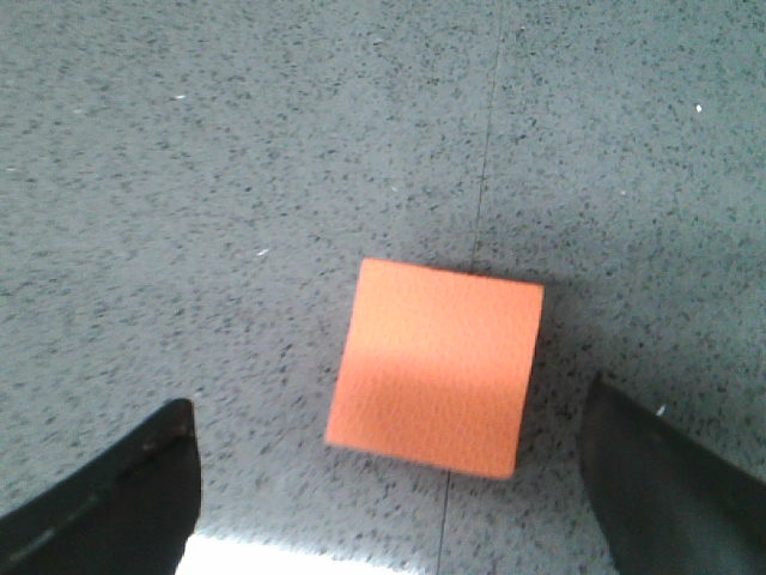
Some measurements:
Prompt: Measure the gap from the fingertips to the orange cube. Measure in centimeters.
Response: 7.4

